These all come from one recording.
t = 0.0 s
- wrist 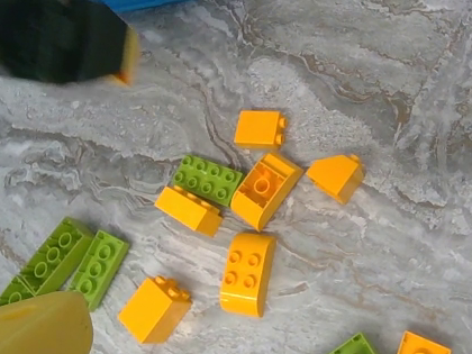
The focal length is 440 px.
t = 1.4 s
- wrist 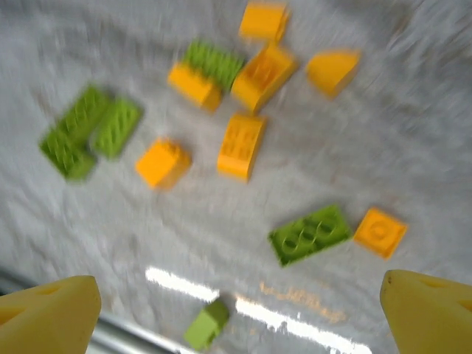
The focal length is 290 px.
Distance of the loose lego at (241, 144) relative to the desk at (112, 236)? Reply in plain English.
Straight-line distance, the desk at (112, 236) to the loose lego at (241, 144): 17.7 cm.

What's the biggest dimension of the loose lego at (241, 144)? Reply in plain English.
At full length, the loose lego at (241, 144) measures close to 5.8 cm.

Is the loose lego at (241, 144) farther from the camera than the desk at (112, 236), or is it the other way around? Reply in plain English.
Of the loose lego at (241, 144) and the desk at (112, 236), the one farther from the camera is the desk.

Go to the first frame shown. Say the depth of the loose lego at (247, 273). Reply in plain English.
The range from the camera to the loose lego at (247, 273) is 33.6 cm.

